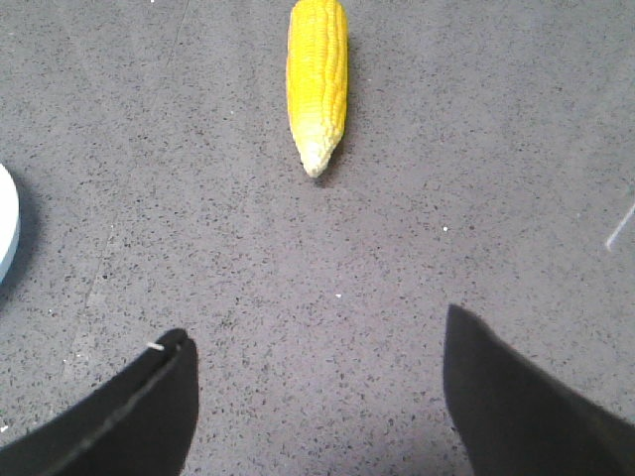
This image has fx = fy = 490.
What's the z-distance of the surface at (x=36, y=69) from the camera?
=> Around 42.1 centimetres.
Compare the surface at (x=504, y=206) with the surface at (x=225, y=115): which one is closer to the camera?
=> The surface at (x=504, y=206).
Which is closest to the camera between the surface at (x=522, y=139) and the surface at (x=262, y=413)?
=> The surface at (x=262, y=413).
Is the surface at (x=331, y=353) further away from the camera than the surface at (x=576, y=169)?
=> No.
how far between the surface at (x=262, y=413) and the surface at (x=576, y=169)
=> Around 27.4 centimetres.
